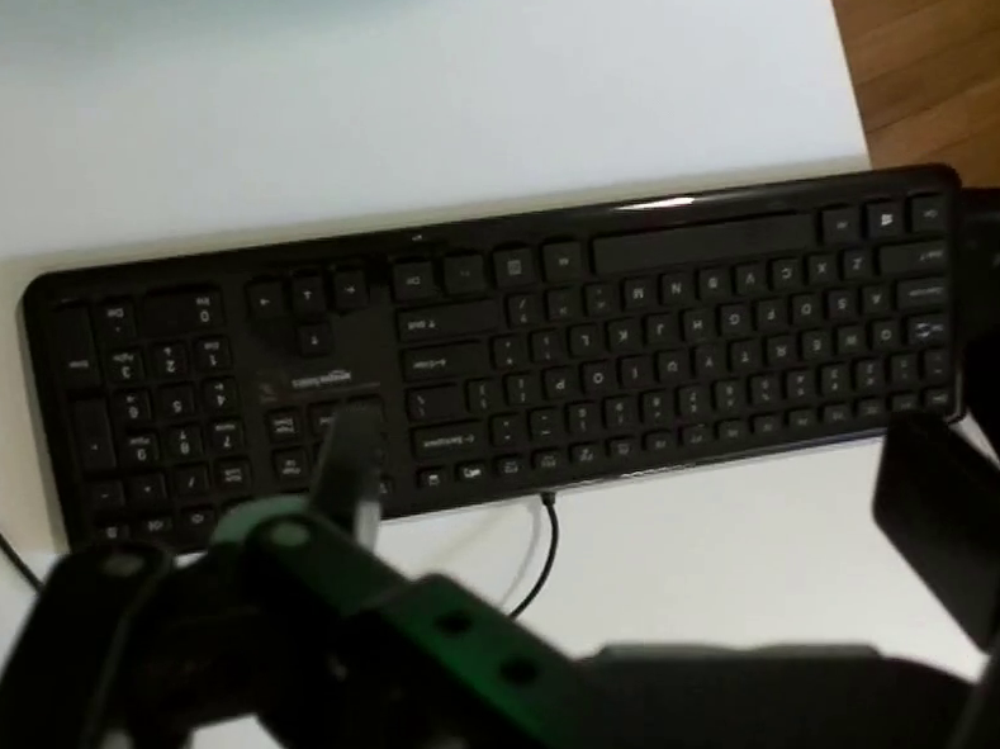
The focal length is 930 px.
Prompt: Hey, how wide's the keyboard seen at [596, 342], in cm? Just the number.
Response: 13.6

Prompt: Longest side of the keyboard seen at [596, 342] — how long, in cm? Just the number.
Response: 44.6

